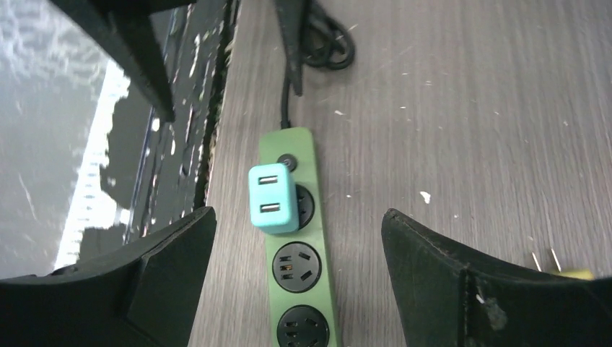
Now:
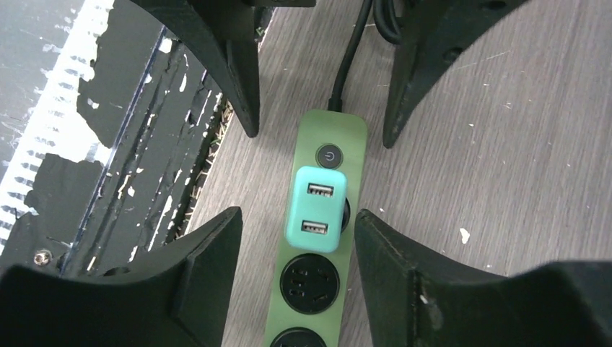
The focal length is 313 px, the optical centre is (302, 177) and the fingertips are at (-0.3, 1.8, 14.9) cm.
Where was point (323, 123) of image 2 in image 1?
[276, 140]
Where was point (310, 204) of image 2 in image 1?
[262, 191]
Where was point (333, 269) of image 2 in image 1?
[312, 250]
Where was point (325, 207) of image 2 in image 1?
[274, 191]
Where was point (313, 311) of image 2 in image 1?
[305, 289]
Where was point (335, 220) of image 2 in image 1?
[284, 198]
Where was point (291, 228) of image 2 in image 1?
[252, 213]
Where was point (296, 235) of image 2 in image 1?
[257, 217]
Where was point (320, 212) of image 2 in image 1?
[271, 196]
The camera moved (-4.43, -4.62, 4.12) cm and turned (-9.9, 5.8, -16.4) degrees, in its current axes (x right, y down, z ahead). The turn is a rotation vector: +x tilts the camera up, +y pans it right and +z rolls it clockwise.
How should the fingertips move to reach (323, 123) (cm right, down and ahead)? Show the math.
Same point in image 1: (276, 140)
Lens distortion: small
Corrected for the turn = (276, 140) rotated by (9.9, -5.8, 16.4) degrees = (263, 72)
Shift in x = 263 - 323 = -60 px
Pixels from centre = 263 - 302 = -39 px
Depth = (focal length × move right - pixels from centre × move ahead) / shift = (313 × (-4.43) - (-39) × 4.12) / (-60) = (-1386.59 - (-160.68)) / (-60) = -1225.91 / (-60) = 20.4 cm
Right of the camera = (x - centre x) × depth / focal length = (323 - 302) × 20.4 / 313 = 1.4 cm
Down from the camera = (y - centre y) × depth / focal length = (123 - 177) × 20.4 / 313 = -3.5 cm
Offset = (right, down, depth) - fingertips = (1.4, -3.5, 20.4) - (-0.3, 1.8, 14.9) = (1.7, -5.3, 5.5) cm
Between the fingers? no
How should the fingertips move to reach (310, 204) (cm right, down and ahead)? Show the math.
Same point in image 1: (262, 191)
Lens distortion: small
Corrected for the turn = (262, 191) rotated by (9.9, -5.8, 16.4) degrees = (234, 120)
Shift in y = 120 - 204 = -84 px
Pixels from centre = 120 - 177 = -57 px
Depth = (focal length × move down - pixels from centre × move ahead) / shift = (313 × (-4.62) - (-57) × 4.12) / (-84) = (-1446.06 - (-234.84)) / (-84) = -1211.22 / (-84) = 14.4 cm
Right of the camera = (x - centre x) × depth / focal length = (310 - 302) × 14.4 / 313 = 0.4 cm
Down from the camera = (y - centre y) × depth / focal length = (204 - 177) × 14.4 / 313 = 1.2 cm
Offset = (right, down, depth) - fingertips = (0.4, 1.2, 14.4) - (-0.3, 1.8, 14.9) = (0.7, -0.6, -0.5) cm
Between the fingers? yes
